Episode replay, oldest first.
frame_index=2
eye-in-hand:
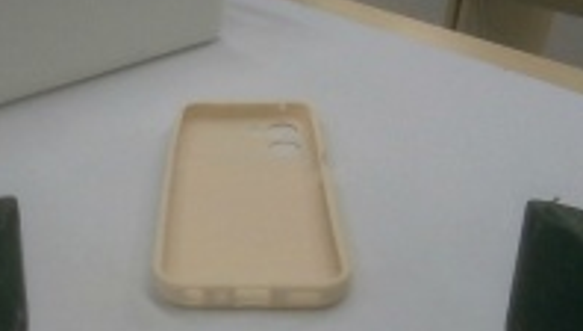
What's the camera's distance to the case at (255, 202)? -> The camera sees the case at (255, 202) at a depth of 32.0 cm.
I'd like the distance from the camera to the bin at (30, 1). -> Seen from the camera, the bin at (30, 1) lies at a depth of 37.4 cm.
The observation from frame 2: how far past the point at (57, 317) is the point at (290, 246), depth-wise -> The point at (290, 246) is more remote from the camera than the point at (57, 317) by 5.0 cm.
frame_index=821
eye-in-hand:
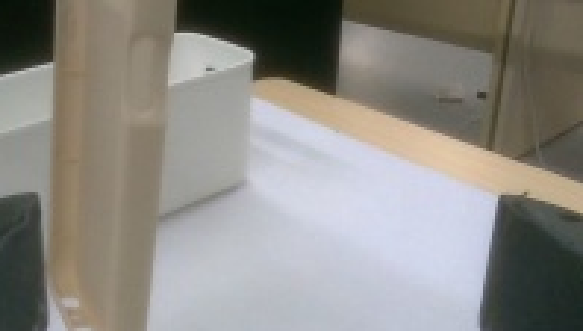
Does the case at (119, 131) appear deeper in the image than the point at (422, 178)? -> Nope.
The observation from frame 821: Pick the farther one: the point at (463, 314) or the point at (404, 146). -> Given the point at (463, 314) and the point at (404, 146), the farther one from the lens is the point at (404, 146).
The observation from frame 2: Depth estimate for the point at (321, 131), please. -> Along the camera's viewing axis, the point at (321, 131) is 38.7 cm out.
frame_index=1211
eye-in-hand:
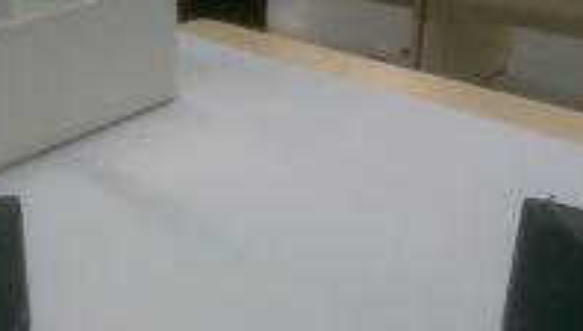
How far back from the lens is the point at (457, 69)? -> In camera coordinates, the point at (457, 69) has a depth of 206.3 cm.
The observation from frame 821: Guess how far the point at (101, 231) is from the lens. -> The distance between the camera and the point at (101, 231) comes out to 18.3 cm.
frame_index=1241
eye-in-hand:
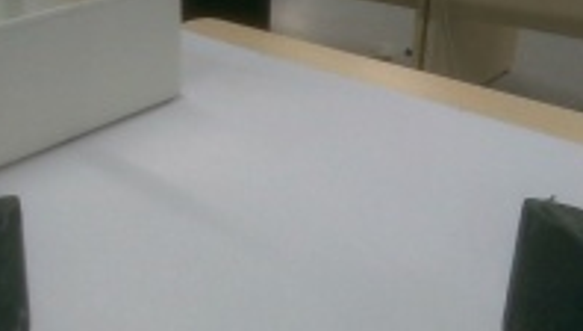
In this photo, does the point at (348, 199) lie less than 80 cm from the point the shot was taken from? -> Yep.
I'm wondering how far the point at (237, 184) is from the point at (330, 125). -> The vector from the point at (330, 125) to the point at (237, 184) has a length of 10.4 cm.
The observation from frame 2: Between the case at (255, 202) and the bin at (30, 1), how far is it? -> The case at (255, 202) lies at a distance from the bin at (30, 1) of about 19.0 cm.
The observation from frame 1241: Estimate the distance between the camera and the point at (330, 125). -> By my estimate, the point at (330, 125) is 46.5 cm from the camera.
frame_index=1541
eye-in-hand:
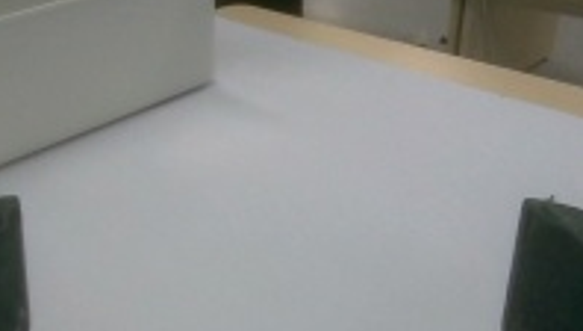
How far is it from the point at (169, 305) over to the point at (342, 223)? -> The direct distance between the point at (169, 305) and the point at (342, 223) works out to 10.5 cm.
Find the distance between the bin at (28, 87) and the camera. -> In this image, the depth of the bin at (28, 87) is roughly 38.6 cm.
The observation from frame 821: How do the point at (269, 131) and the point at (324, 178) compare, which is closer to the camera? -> Comparing the point at (269, 131) and the point at (324, 178), the smaller distance from the camera belongs to the point at (324, 178).
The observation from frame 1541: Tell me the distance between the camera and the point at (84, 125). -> The estimated depth of the point at (84, 125) from the camera is 42.6 cm.
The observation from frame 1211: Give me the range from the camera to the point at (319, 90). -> The camera depth at the point at (319, 90) is 51.7 cm.
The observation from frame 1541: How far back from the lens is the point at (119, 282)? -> The distance between the camera and the point at (119, 282) comes out to 30.0 cm.
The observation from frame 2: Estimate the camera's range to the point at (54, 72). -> The distance between the camera and the point at (54, 72) comes out to 40.6 cm.
